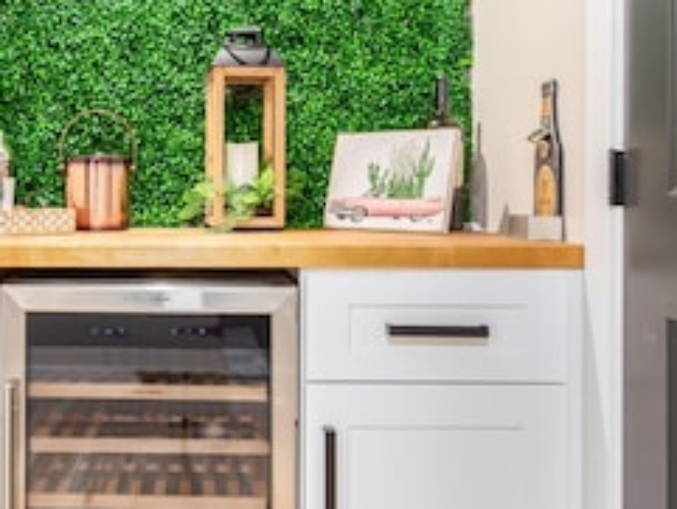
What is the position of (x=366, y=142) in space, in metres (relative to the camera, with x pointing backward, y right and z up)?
(-2.48, 0.06, 0.28)

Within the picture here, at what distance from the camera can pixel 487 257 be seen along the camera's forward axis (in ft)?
6.14

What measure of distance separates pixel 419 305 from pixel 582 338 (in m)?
0.29

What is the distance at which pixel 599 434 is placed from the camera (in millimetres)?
1843

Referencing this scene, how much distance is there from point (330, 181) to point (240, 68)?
0.40 meters

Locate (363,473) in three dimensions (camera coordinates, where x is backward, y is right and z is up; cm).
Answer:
(-186, 4, -40)

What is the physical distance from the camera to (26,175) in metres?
2.42

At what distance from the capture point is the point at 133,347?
181 cm

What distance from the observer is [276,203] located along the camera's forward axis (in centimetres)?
233

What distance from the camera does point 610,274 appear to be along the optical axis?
71.3 inches

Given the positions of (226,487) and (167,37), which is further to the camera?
(167,37)

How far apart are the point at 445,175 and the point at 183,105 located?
68 cm

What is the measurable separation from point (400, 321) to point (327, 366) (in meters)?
0.16

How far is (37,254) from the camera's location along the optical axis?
174 centimetres

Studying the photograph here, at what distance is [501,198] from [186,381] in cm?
93

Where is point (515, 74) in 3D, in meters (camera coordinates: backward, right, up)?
(-2.27, 0.39, 0.41)

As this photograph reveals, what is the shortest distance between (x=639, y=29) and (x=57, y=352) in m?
1.15

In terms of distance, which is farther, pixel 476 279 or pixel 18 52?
pixel 18 52

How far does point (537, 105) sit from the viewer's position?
7.01 ft

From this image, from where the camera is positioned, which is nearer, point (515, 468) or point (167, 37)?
point (515, 468)

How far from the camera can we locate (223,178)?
93.1 inches
